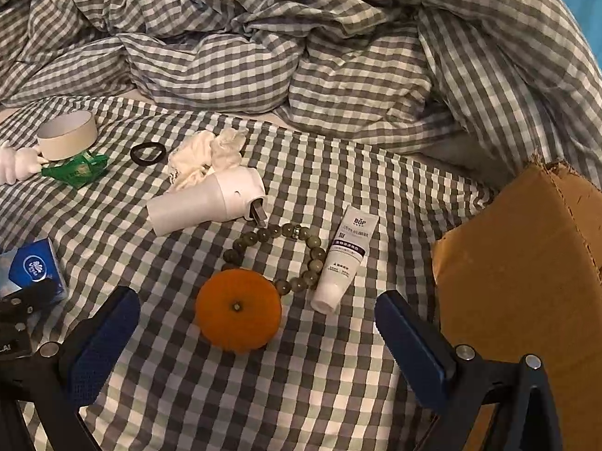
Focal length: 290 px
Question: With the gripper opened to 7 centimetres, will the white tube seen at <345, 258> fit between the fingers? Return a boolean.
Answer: true

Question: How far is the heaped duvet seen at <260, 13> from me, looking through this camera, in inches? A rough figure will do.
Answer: about 11 inches

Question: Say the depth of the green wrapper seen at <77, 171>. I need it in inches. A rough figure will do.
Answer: about 9 inches

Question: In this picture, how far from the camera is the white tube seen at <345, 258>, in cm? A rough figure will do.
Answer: about 22 centimetres

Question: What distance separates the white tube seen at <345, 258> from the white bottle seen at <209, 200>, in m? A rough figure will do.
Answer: about 0.12 metres

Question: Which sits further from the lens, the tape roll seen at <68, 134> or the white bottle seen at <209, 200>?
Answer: the tape roll

